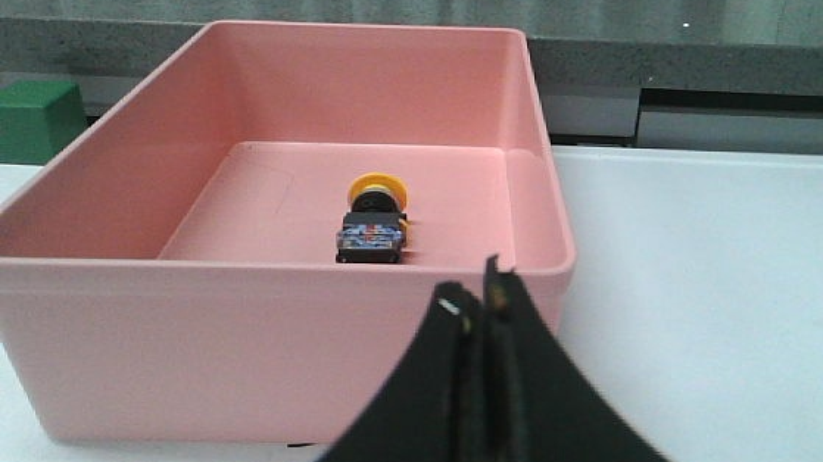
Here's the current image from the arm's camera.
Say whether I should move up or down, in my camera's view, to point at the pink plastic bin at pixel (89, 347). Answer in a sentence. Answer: In my own camera frame, to point at the pink plastic bin I have to go down.
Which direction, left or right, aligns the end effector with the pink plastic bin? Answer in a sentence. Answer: To reach the pink plastic bin, the hand has to go left.
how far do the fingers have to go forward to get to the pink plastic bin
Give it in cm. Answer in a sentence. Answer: Projected onto the approach axis, the distance from the fingertips to the pink plastic bin comes to 14.5 cm.
